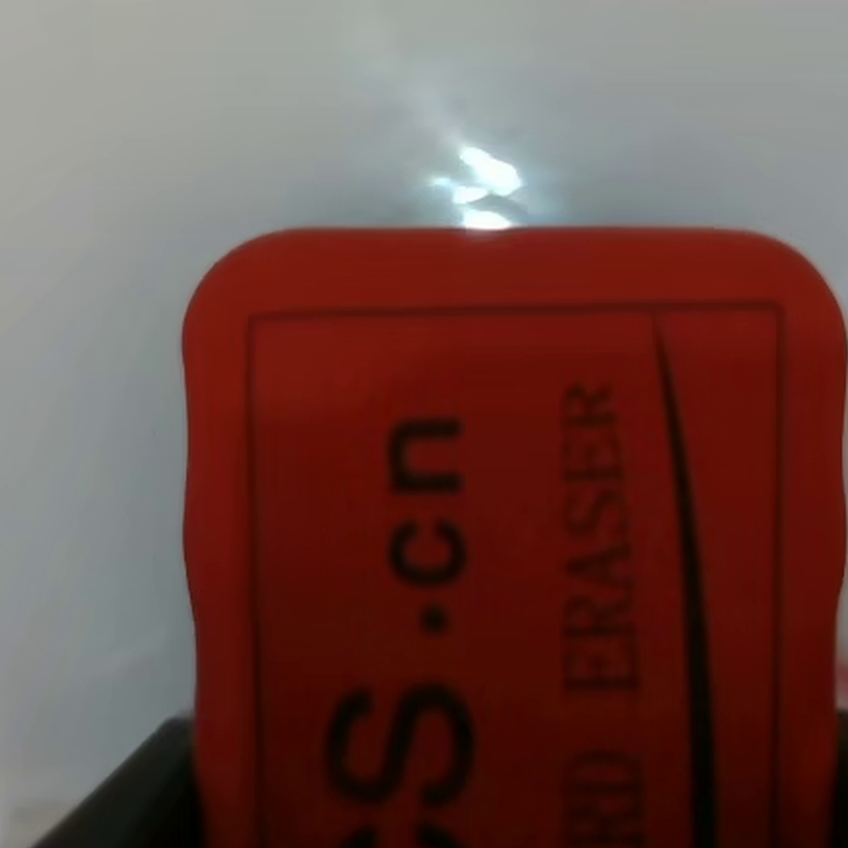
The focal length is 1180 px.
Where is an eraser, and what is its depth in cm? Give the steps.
Pixel: (503, 486)
Edge pixels: (189, 581), (841, 581)
Span in pixels = 841 - 189 = 652 px
Physical span: about 4.9 cm
Depth = focal length * physical span / span in pixels = 1180 * 4.9 / 652 = 8.9 cm
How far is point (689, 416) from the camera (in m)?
0.087
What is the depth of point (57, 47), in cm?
10.9
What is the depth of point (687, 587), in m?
0.089
